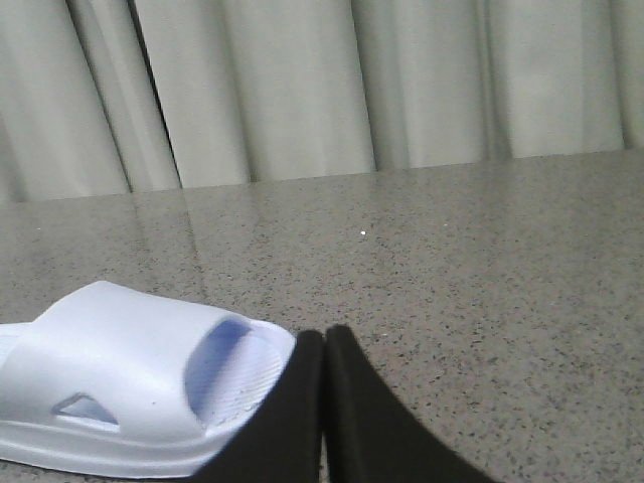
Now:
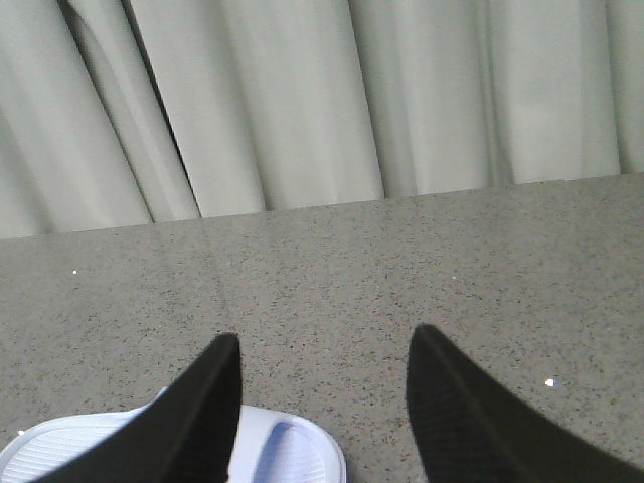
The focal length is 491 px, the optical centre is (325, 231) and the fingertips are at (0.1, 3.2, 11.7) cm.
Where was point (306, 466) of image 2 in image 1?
[261, 365]
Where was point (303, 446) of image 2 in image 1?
[261, 348]
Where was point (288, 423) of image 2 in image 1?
[244, 326]
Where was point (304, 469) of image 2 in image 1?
[259, 368]
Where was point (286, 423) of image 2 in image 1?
[242, 326]
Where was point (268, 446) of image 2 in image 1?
[213, 340]
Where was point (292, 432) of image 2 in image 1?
[250, 337]
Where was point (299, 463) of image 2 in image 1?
[253, 364]
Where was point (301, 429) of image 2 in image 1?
[260, 332]
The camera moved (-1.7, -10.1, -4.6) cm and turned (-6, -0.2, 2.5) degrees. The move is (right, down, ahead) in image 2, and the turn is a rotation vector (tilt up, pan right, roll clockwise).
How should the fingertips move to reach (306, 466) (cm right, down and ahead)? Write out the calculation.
Same point in image 1: (261, 365)
Lens distortion: small
Without the rotation = (261, 365) rotated by (6, 0.2, -2.5) degrees = (269, 314)
Parallax in y = 314 - 466 = -152 px
Pixels from centre = 314 - 231 = 83 px
Depth = (focal length × move down - pixels from centre × move ahead) / parallax = (491 × (-10.1) - 83 × (-4.6)) / (-152) = (-4959.1 - (-381.8)) / (-152) = -4577.3 / (-152) = 30.1 cm
Right of the camera = (x - centre x) × depth / focal length = (306 - 325) × 30.1 / 491 = -1.2 cm
Down from the camera = (y - centre y) × depth / focal length = (466 - 231) × 30.1 / 491 = 14.4 cm
Offset = (right, down, depth) - fingertips = (-1.2, 14.4, 30.1) - (0.1, 3.2, 11.7) = (-1.3, 11.2, 18.4) cm
Between the fingers? no
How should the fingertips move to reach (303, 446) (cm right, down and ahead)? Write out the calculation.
Same point in image 1: (261, 348)
Lens distortion: small
Without the rotation = (261, 348) rotated by (6, 0.2, -2.5) degrees = (268, 297)
Parallax in y = 297 - 446 = -149 px
Pixels from centre = 297 - 231 = 66 px
Depth = (focal length × move down - pixels from centre × move ahead) / parallax = (491 × (-10.1) - 66 × (-4.6)) / (-149) = (-4959.1 - (-303.6)) / (-149) = -4655.5 / (-149) = 31.2 cm
Right of the camera = (x - centre x) × depth / focal length = (303 - 325) × 31.2 / 491 = -1.4 cm
Down from the camera = (y - centre y) × depth / focal length = (446 - 231) × 31.2 / 491 = 13.7 cm
Offset = (right, down, depth) - fingertips = (-1.4, 13.7, 31.2) - (0.1, 3.2, 11.7) = (-1.5, 10.5, 19.5) cm
Between the fingers? no
